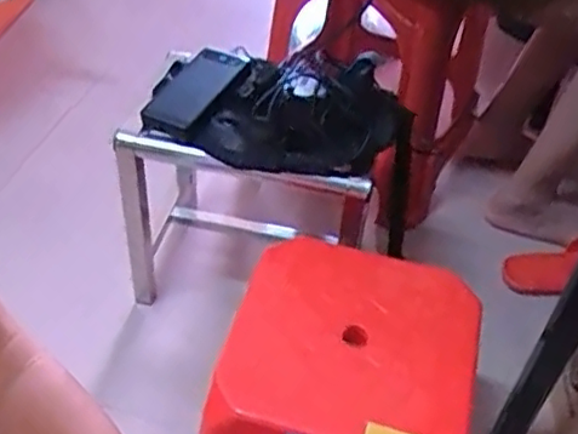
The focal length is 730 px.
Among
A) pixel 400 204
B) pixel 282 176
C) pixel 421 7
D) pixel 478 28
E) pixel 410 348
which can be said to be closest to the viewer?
pixel 410 348

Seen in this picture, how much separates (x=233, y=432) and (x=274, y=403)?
0.158 feet

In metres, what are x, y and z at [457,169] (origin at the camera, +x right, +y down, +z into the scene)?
(0.309, -0.088, 1.351)

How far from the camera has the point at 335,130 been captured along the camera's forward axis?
0.88 metres

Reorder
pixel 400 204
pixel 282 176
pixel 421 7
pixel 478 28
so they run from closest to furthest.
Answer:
pixel 282 176
pixel 421 7
pixel 400 204
pixel 478 28

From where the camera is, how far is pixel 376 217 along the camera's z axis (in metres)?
1.20

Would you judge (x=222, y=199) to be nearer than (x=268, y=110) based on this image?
No

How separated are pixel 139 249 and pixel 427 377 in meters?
0.48

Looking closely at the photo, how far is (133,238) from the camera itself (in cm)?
102.4

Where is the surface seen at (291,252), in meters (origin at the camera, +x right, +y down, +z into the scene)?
(0.003, 0.039, 0.806)

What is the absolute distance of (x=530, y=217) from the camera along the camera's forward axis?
125.2 centimetres

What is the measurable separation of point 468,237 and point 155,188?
0.57 m

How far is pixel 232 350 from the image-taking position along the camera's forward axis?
72.6cm

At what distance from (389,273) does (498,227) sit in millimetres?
543

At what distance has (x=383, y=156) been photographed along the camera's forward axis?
3.543ft

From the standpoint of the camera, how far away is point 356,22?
1434 mm

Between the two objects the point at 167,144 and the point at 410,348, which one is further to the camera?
the point at 167,144

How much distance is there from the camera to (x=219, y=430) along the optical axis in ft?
2.29

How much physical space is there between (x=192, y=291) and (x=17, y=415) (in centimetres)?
81.0

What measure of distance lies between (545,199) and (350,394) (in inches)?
27.28

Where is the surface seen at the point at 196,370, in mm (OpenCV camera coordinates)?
(-139, 231, 1097)

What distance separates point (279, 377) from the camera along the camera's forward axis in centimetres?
71.2

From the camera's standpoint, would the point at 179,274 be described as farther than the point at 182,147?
Yes
